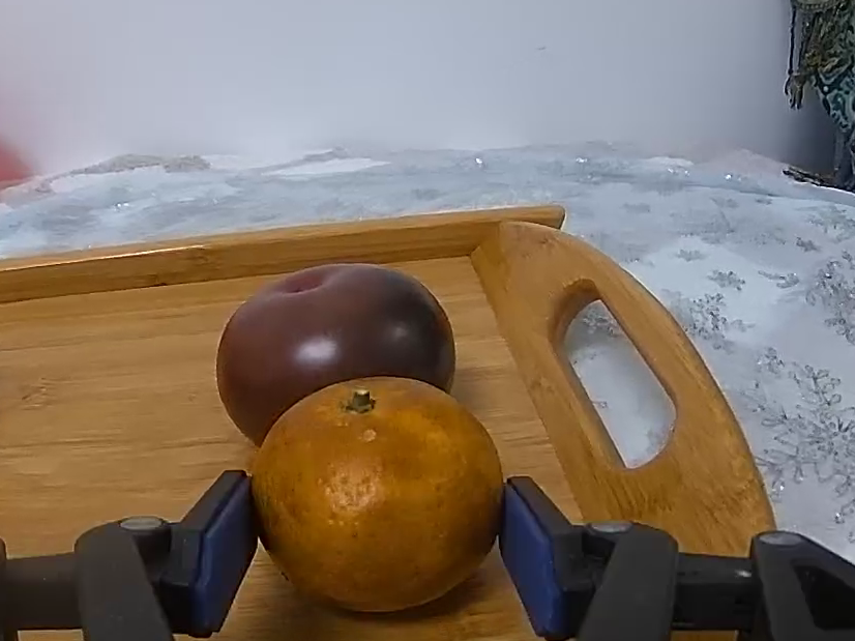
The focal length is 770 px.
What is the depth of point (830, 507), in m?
0.188
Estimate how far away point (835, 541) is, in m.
0.177
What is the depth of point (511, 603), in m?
0.164
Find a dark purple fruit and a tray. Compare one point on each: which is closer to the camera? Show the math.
Dark purple fruit: pixel (315, 329), depth: about 19.6 cm
Tray: pixel (74, 409), depth: about 24.4 cm
Comparison: 19.6 < 24.4
Closer: dark purple fruit
